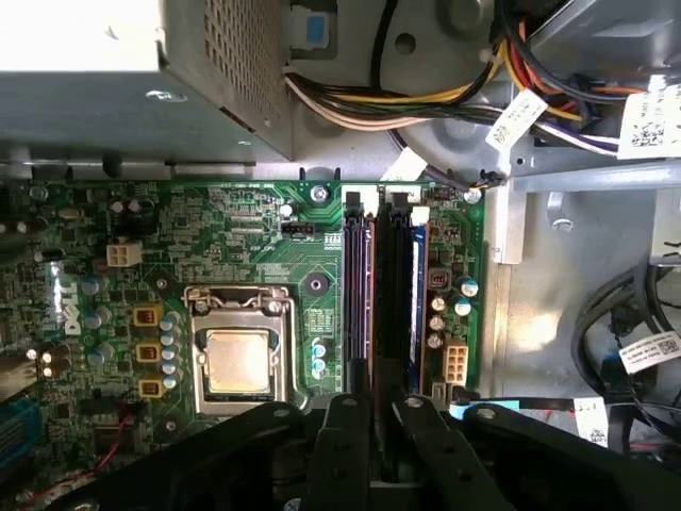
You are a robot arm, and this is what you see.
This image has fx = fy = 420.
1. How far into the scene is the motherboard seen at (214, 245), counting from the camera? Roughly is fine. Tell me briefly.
20cm from the camera.
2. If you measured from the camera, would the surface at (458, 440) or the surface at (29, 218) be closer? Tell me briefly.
The surface at (458, 440) is closer to the camera.
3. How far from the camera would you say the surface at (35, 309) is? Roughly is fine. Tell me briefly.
It's roughly 21cm from the lens.
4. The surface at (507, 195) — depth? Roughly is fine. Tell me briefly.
The surface at (507, 195) sits about 20cm away.
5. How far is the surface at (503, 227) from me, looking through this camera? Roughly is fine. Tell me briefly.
21cm from the camera.
